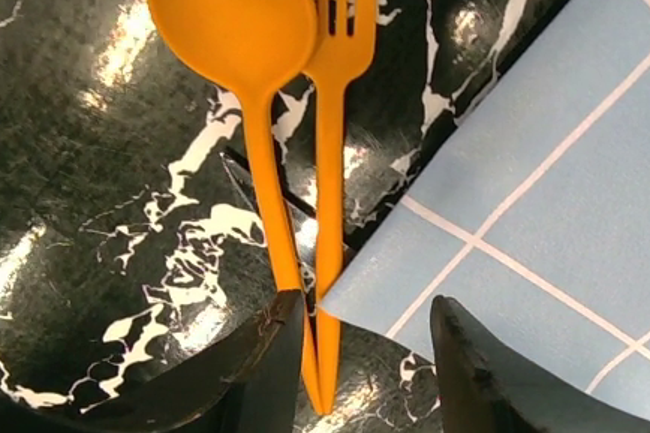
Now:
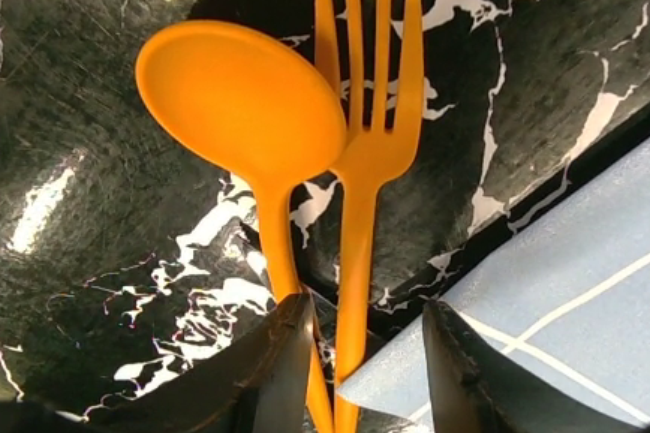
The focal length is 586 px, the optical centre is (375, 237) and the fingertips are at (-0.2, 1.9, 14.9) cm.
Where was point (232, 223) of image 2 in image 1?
[220, 144]
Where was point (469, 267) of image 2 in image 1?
[424, 164]
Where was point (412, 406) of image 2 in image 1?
[389, 319]
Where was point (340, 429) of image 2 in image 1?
[323, 367]
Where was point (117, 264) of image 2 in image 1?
[112, 201]
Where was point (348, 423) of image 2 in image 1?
[330, 355]
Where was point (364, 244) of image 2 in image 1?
[336, 144]
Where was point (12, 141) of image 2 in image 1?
[24, 78]
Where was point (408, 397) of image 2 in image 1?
[384, 307]
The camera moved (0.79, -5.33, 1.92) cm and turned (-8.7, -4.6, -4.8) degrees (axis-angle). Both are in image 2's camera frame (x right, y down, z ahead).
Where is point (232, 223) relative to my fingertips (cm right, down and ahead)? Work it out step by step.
Match in image 1: (220, 144)
Lens distortion: small
Corrected for the turn = (220, 144) rotated by (8.7, 4.6, 4.8) degrees = (277, 41)
Disparity in y = 41 − 223 = -182 px
Pixels from centre = 41 − 237 = -196 px
Depth = (focal length × move down − pixels from centre × move ahead) ÷ disparity = (586 × (-5.33) − (-196) × 1.92) ÷ (-182) = (-3123.38 − (-376.32)) ÷ (-182) = -2747.06 ÷ (-182) = 15.1 cm
Right of the camera = (x − centre x) × depth ÷ focal length = (232 − 375) × 15.1 ÷ 586 = -3.7 cm
Down from the camera = (y − centre y) × depth ÷ focal length = (223 − 237) × 15.1 ÷ 586 = -0.4 cm
Offset = (right, down, depth) − fingertips = (-3.7, -0.4, 15.1) − (-0.2, 1.9, 14.9) = (-3.5, -2.3, 0.2) cm
Between the fingers? no
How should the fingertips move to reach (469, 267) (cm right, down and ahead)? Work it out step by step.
Match in image 1: (424, 164)
Lens distortion: small
Corrected for the turn = (424, 164) rotated by (8.7, 4.6, 4.8) degrees = (484, 77)
Disparity in y = 77 − 267 = -190 px
Pixels from centre = 77 − 237 = -160 px
Depth = (focal length × move down − pixels from centre × move ahead) ÷ disparity = (586 × (-5.33) − (-160) × 1.92) ÷ (-190) = (-3123.38 − (-307.2)) ÷ (-190) = -2816.18 ÷ (-190) = 14.8 cm
Right of the camera = (x − centre x) × depth ÷ focal length = (469 − 375) × 14.8 ÷ 586 = 2.4 cm
Down from the camera = (y − centre y) × depth ÷ focal length = (267 − 237) × 14.8 ÷ 586 = 0.8 cm
Offset = (right, down, depth) − fingertips = (2.4, 0.8, 14.8) − (-0.2, 1.9, 14.9) = (2.6, -1.1, -0.1) cm
Between the fingers? maybe
